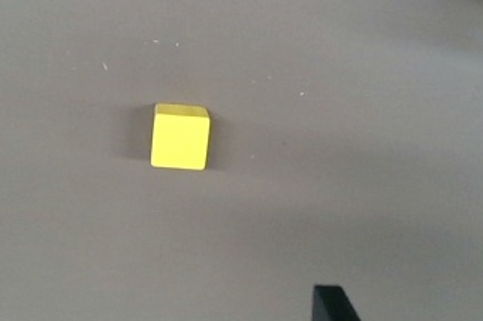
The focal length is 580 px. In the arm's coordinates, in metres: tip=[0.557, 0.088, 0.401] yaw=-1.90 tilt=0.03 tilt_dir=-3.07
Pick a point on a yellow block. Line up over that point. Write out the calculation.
Yellow block: pixel (180, 127)
Where the gripper would land: (165, 89)
Offset right in the image ≈ 0.013 m
Offset up in the image ≈ -0.027 m
Image right, in the arm's axes = (cos(yaw), sin(yaw)) = (cos(-1.90), sin(-1.90)) = (-0.323, -0.946)
Image up, in the arm's axes = (-sin(yaw), cos(yaw)) = (0.946, -0.323)
Move = offset right × image right + offset up × image up = 0.013 × (-0.323, -0.946) + (-0.027) × (0.946, -0.323) = (-0.030, -0.004) m
Target = tip + move = (0.557, 0.088) + (-0.030, -0.004) = (0.527, 0.084) m
Length of the move = √((-0.030)² + (-0.004)²) = 0.030 m
Lined up to begin with (within 0.02 m)? 0.030 ≥ 0.02, so no
